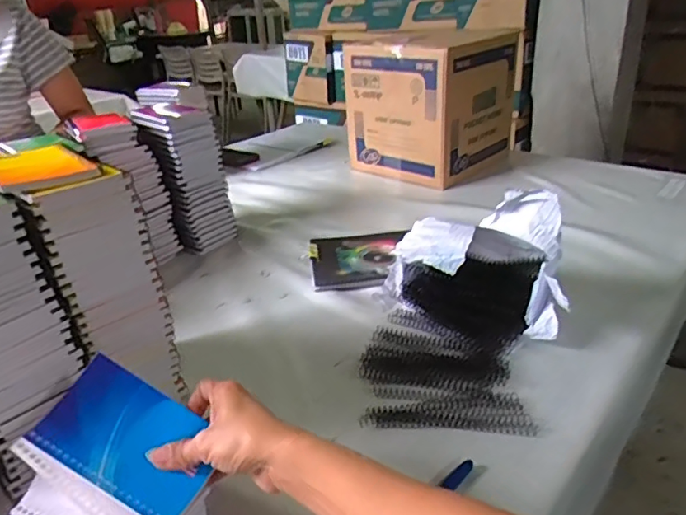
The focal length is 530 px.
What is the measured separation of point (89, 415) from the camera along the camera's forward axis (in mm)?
404

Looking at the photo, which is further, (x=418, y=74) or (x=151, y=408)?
(x=418, y=74)

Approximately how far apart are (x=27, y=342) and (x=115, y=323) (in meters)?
0.082

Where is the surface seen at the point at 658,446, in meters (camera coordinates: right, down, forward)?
(0.830, 0.497, 1.402)

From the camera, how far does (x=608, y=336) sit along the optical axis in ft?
2.069

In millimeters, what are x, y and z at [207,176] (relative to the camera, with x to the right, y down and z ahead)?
(-231, -137, 905)

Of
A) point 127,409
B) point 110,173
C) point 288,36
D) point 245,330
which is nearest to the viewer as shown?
point 127,409

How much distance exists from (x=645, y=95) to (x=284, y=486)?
6.187 ft

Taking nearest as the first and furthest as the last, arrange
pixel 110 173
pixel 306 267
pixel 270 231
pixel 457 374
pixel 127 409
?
1. pixel 127 409
2. pixel 110 173
3. pixel 457 374
4. pixel 306 267
5. pixel 270 231

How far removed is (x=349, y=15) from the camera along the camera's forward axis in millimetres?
1913

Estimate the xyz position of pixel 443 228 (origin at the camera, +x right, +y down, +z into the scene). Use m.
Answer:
(0.127, -0.037, 0.675)

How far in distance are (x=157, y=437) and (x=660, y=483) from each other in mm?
1337

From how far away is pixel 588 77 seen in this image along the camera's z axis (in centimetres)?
143.4

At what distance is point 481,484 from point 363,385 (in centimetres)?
16.7

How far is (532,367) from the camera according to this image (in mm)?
595

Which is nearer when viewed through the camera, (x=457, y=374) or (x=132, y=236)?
(x=132, y=236)

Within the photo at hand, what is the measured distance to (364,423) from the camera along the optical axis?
1.769 ft

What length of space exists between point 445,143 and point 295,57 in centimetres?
128.3

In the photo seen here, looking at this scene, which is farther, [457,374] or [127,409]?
[457,374]

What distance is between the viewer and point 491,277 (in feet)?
2.286

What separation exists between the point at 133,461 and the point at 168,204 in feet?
1.841

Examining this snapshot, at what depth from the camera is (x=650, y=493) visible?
126.4 centimetres

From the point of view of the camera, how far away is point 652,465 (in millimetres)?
1349
